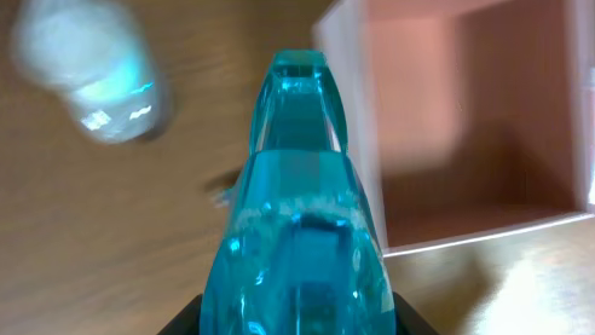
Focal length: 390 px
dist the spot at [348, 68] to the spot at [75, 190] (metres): 0.241
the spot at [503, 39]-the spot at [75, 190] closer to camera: spot at [75, 190]
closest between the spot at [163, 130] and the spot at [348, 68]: spot at [348, 68]
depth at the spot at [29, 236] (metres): 0.318
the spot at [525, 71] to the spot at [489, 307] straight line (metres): 0.243
